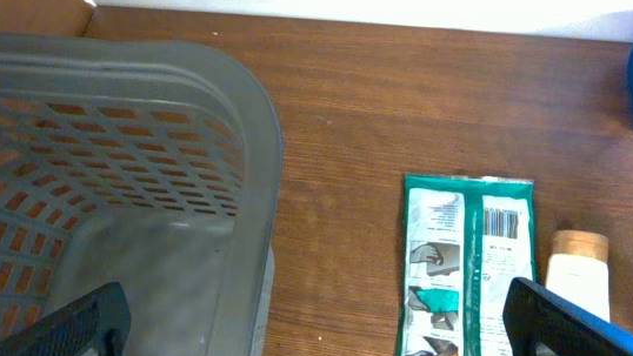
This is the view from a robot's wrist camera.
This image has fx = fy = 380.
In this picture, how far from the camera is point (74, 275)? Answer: 0.415 m
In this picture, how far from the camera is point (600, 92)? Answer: 0.489 m
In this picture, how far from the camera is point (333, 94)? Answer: 0.513 m
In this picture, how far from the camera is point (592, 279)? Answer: 0.372 m
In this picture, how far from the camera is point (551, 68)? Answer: 0.506 m
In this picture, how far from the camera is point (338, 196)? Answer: 0.462 m
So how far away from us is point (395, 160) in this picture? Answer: 0.474 m
